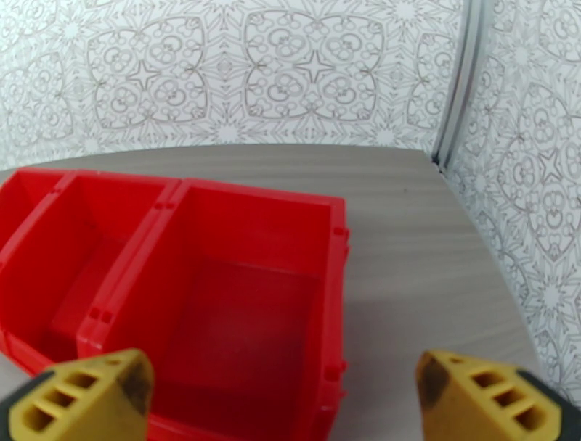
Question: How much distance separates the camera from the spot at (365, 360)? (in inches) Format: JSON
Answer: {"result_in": 7.7}

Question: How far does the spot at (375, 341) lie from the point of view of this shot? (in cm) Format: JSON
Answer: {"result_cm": 20.8}

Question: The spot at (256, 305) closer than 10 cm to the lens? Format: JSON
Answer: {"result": false}

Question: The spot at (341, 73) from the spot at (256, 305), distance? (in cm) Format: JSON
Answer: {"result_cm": 32.4}

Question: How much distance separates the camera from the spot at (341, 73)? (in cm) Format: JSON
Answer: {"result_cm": 38.0}

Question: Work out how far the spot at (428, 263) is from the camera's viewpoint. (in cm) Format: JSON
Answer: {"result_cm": 26.6}

